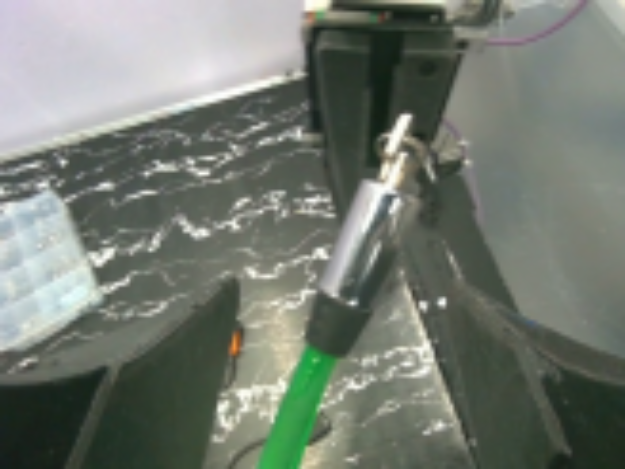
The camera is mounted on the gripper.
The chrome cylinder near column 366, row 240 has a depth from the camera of 132 millimetres.
